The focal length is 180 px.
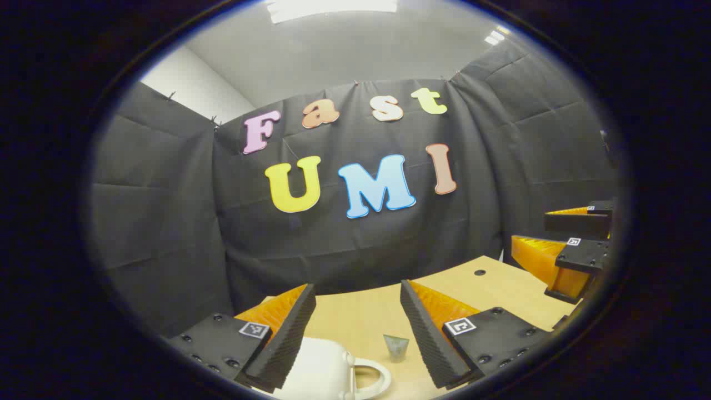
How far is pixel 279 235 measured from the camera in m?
0.676

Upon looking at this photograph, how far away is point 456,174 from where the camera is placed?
688mm

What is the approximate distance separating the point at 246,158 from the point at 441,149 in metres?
0.899

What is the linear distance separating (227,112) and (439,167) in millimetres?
1528

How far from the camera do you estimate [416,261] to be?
2.175 ft

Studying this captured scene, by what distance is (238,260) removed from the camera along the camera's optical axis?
2.186ft

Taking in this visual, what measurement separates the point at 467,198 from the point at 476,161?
20.9cm

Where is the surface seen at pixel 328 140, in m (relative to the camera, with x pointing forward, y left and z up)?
(0.705, 0.114, 0.299)

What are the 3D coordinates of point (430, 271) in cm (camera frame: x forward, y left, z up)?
(65.6, -32.2, -33.0)

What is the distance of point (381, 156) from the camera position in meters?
0.694

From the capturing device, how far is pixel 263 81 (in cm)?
97.9

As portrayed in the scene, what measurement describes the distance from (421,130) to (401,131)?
0.330 feet

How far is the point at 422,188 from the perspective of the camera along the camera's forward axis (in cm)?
68.2

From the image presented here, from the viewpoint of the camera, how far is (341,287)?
2.151ft

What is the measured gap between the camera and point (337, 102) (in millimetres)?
716

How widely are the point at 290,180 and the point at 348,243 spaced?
14.71 inches

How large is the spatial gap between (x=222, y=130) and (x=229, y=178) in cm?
36.4

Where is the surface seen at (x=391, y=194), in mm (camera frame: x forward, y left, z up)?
(681, -144, 37)
